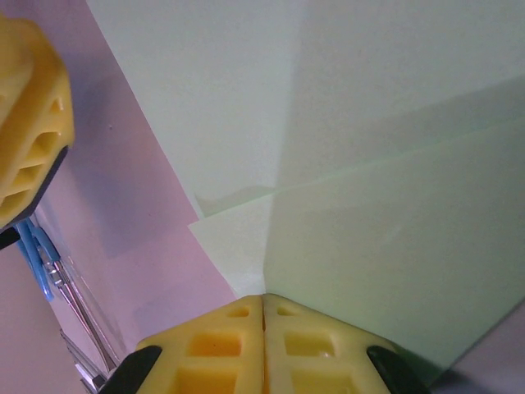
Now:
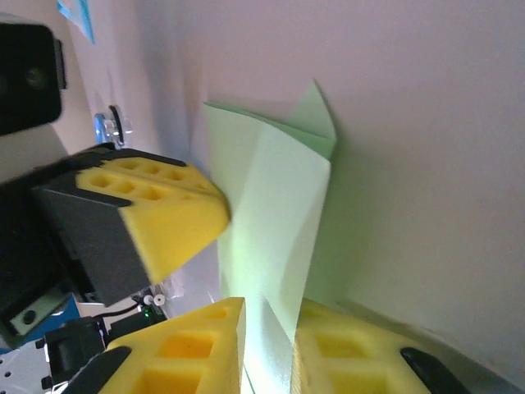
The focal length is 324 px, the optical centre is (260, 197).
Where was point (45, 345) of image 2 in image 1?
out of view
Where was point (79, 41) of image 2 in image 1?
out of view
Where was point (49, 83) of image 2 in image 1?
out of view
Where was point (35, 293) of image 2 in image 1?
out of view
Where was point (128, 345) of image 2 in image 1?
on the gripper
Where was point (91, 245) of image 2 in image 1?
out of view
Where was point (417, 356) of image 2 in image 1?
on the gripper
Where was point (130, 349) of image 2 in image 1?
on the gripper
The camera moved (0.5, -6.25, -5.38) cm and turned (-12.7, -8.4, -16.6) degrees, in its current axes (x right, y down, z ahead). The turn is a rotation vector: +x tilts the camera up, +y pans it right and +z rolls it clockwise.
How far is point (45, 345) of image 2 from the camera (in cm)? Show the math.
Match in image 1: out of view, so can't triangulate
Depth by eye: about 38.9 cm
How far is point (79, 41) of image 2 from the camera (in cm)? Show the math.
Match in image 1: out of view, so can't triangulate
Depth by eye: about 47.6 cm
